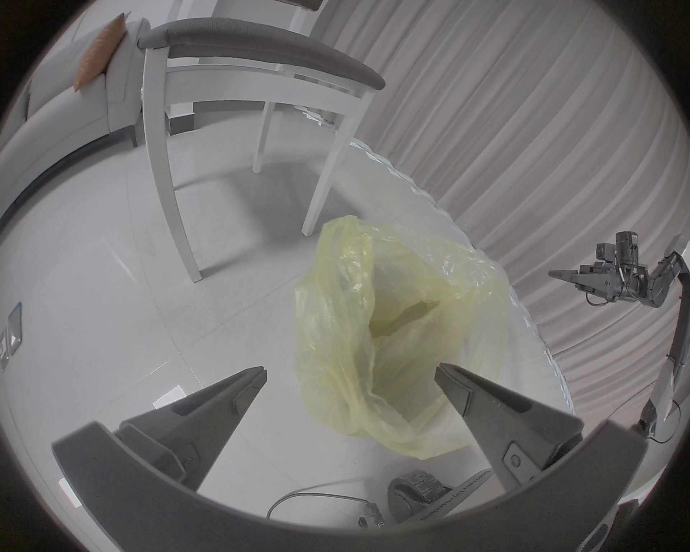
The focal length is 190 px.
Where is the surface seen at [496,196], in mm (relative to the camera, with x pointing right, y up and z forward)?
(963, 521, 927)

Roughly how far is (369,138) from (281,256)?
4.482ft

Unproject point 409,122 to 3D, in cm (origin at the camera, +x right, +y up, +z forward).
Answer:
(45.4, 110.5, 104.5)

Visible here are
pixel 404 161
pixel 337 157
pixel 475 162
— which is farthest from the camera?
pixel 404 161

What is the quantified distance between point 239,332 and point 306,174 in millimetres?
711

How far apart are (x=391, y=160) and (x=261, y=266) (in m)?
1.33

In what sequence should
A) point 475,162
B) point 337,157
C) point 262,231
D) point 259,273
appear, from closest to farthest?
point 337,157 → point 259,273 → point 262,231 → point 475,162

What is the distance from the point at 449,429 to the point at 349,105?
821mm

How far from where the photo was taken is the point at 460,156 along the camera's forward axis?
97.1 centimetres

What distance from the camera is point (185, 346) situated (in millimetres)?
285

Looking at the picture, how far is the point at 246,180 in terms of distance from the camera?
0.59 m

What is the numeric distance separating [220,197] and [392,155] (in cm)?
127.0

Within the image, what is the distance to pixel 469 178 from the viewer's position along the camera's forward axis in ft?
3.23

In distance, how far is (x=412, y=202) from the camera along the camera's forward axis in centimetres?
107.9

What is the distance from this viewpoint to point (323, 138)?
3.674 feet

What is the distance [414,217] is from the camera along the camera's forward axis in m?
0.96

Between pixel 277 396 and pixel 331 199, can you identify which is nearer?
pixel 277 396

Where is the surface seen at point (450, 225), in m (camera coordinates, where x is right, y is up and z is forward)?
(0.726, 0.357, 1.159)

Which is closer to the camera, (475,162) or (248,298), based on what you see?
(248,298)

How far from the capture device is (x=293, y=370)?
1.165 ft

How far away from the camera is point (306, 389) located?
345 mm

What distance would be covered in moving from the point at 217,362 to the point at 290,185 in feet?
2.10

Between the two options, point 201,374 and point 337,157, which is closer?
point 201,374
